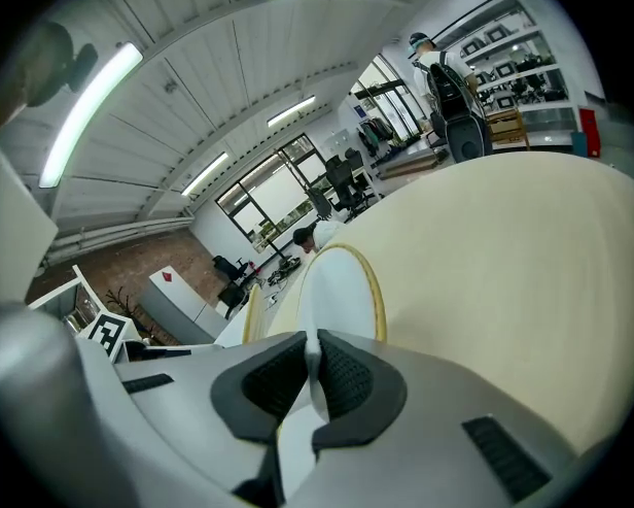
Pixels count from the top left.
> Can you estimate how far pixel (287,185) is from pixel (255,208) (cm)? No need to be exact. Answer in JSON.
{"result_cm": 125}
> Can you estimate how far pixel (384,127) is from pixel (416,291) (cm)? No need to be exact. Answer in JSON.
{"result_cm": 619}
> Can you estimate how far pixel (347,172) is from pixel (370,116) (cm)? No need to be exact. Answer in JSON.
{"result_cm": 431}
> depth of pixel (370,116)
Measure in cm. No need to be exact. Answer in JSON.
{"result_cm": 437}
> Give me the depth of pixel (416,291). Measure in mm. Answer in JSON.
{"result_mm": 235}
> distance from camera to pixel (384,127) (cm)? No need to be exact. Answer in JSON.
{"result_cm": 416}
